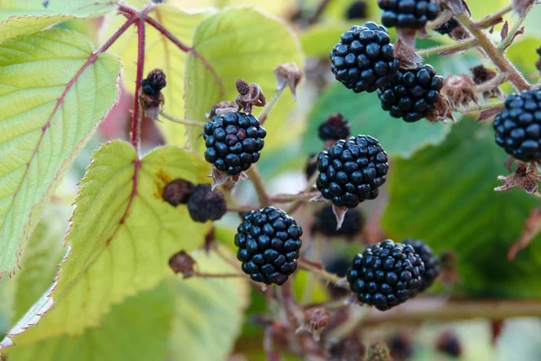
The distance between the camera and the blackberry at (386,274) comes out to 23.2 centimetres.
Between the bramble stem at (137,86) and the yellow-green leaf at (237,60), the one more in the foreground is the bramble stem.
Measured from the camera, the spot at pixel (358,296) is 23.9 centimetres away.
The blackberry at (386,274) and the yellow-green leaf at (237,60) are 8.7 centimetres apart.
